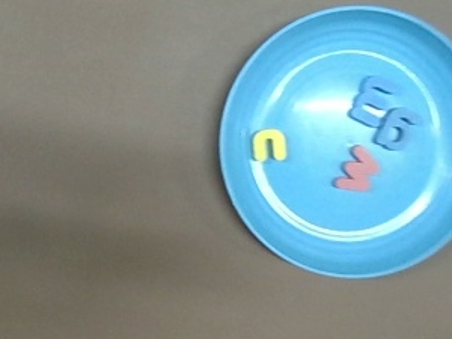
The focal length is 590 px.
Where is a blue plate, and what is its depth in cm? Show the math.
Pixel: (357, 127)
Edges: (357, 6), (357, 276)
Span in pixels = 276 - 6 = 270 px
Actual span ≈ 19.5 cm
Distance = focal length · actual span / span in pixels = 590 · 19.5 / 270 = 42.6 cm
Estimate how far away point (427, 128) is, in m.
0.435
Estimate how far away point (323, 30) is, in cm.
42.1
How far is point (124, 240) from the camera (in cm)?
44.7
